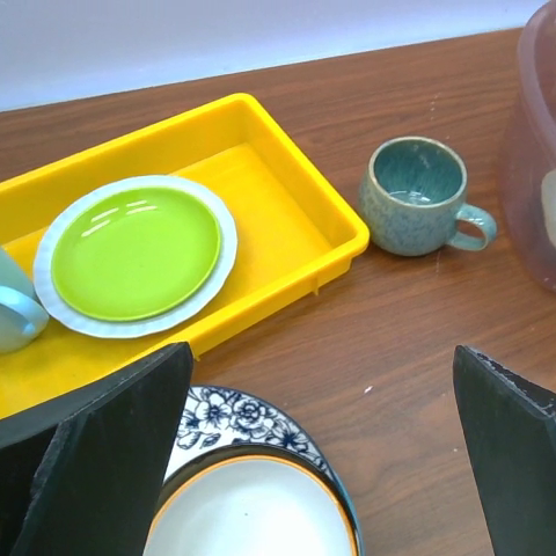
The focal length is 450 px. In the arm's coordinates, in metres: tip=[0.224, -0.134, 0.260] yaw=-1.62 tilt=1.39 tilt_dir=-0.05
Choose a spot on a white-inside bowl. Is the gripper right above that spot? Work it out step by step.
White-inside bowl: at (251, 510)
Spot straight below the gripper: (328, 465)
Offset right in the picture ≈ -0.043 m
Offset up in the picture ≈ -0.032 m
Picture right, in the arm's axes = (cos(yaw), sin(yaw)) = (cos(-1.62), sin(-1.62)) = (-0.049, -0.999)
Picture up, in the arm's axes = (-sin(yaw), cos(yaw)) = (0.999, -0.049)
Move = offset right * picture right + offset up * picture up = -0.043 * (-0.049, -0.999) + (-0.032) * (0.999, -0.049) = (-0.030, 0.045) m
Target = tip + move = (0.224, -0.134) + (-0.030, 0.045) = (0.194, -0.089) m
Length of the move = sqrt((-0.030)^2 + 0.045^2) = 0.054 m
Lined up (within 0.02 m)? 0.054 >= 0.02, so no
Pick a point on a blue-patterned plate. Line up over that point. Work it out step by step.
Blue-patterned plate: at (228, 423)
Spot straight below the gripper: (328, 465)
Offset right in the picture ≈ -0.075 m
Offset up in the picture ≈ 0.030 m
Picture right, in the arm's axes = (cos(yaw), sin(yaw)) = (cos(-1.62), sin(-1.62)) = (-0.049, -0.999)
Picture up, in the arm's axes = (-sin(yaw), cos(yaw)) = (0.999, -0.049)
Move = offset right * picture right + offset up * picture up = -0.075 * (-0.049, -0.999) + 0.030 * (0.999, -0.049) = (0.034, 0.073) m
Target = tip + move = (0.224, -0.134) + (0.034, 0.073) = (0.258, -0.061) m
Length of the move = sqrt(0.034^2 + 0.073^2) = 0.081 m
Lined up to begin with (within 0.02 m)? 0.081 >= 0.02, so no
